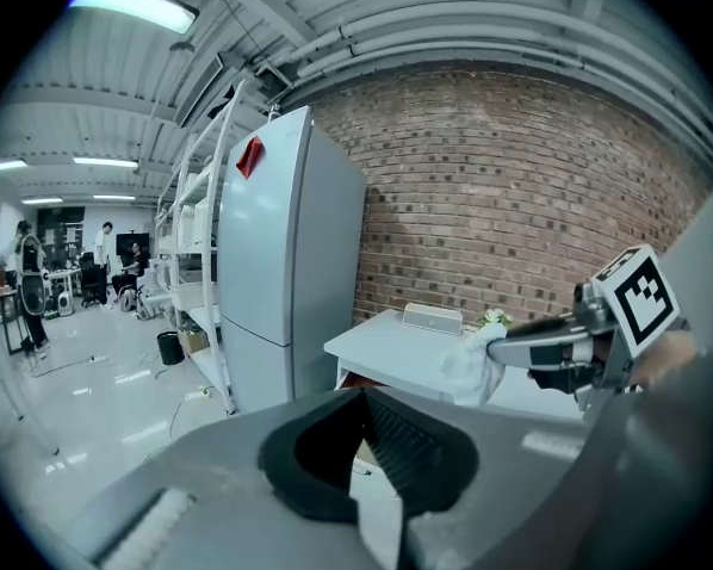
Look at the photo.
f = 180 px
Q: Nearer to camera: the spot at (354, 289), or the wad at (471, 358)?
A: wad at (471, 358)
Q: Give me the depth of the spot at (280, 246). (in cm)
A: 53.2
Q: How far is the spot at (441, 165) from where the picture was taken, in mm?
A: 809
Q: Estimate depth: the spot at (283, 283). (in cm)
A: 54.1
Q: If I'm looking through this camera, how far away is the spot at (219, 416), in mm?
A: 790
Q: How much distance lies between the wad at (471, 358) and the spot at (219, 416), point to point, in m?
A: 1.371
